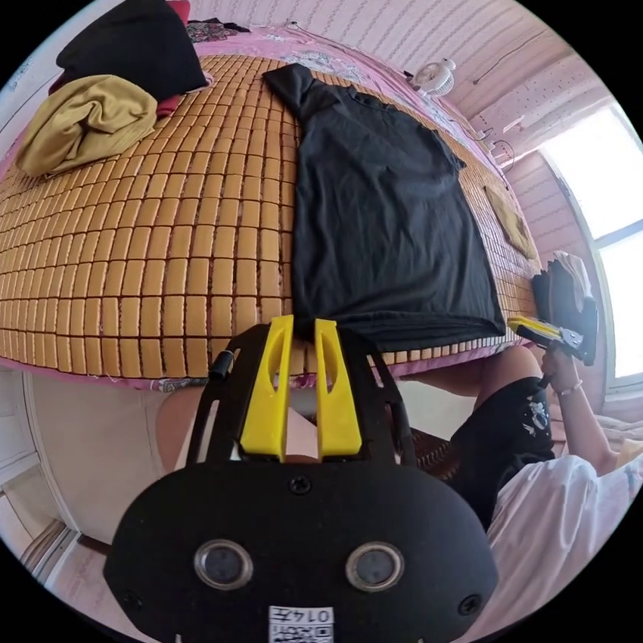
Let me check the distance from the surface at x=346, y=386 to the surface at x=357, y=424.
About 1.7 centimeters.

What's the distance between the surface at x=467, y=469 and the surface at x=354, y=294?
I'd say 39.1 centimeters.

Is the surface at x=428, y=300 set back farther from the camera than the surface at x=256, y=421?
Yes

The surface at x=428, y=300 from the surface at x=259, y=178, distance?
They're about 27.3 centimeters apart.

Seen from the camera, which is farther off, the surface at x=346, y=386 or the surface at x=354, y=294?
The surface at x=354, y=294 is farther.

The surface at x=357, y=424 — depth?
6.8 centimeters, roughly.

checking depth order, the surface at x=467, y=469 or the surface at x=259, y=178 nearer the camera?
The surface at x=259, y=178 is in front.

